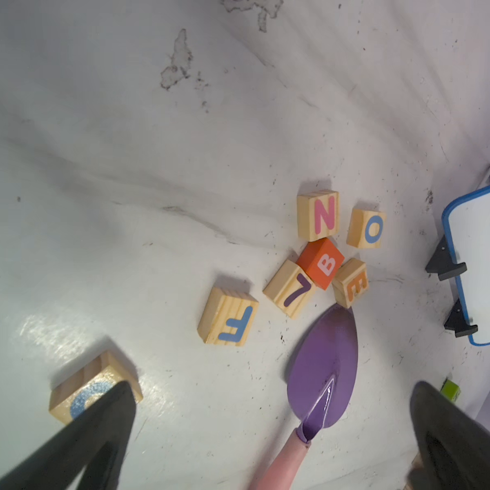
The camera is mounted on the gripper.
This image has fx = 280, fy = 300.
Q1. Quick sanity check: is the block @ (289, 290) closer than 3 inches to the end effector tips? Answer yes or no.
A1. No.

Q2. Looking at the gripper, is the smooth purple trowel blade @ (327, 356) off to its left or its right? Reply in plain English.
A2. The smooth purple trowel blade @ (327, 356) is positioned to the gripper's right.

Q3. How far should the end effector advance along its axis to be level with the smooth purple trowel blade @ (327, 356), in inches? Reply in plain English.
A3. Looking down the gripper's axis, the fingertips are behind the smooth purple trowel blade @ (327, 356) by 4.0 inches.

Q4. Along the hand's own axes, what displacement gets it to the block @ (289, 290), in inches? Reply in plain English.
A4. In the end effector's own frame, reaching the block @ (289, 290) takes a move of 0.4 inches right, 1.1 inches down and 3.8 inches forward.

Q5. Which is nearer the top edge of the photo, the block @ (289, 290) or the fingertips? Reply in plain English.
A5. The block @ (289, 290) is closer to the top edge than the fingertips.

